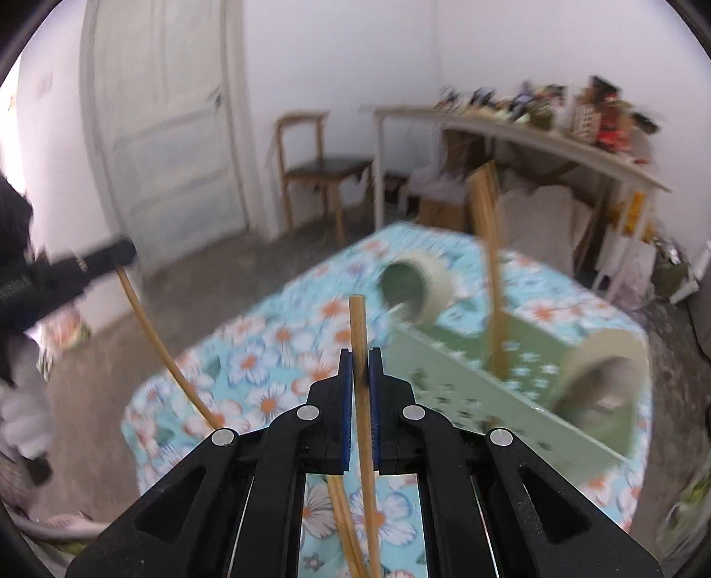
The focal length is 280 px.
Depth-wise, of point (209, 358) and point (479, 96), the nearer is point (209, 358).
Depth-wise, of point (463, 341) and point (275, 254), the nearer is point (463, 341).
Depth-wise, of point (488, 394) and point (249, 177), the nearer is point (488, 394).
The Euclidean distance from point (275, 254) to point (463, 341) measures 135.5 cm.
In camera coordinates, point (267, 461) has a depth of 5.7 cm.
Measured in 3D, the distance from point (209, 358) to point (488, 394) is 31.1 cm.
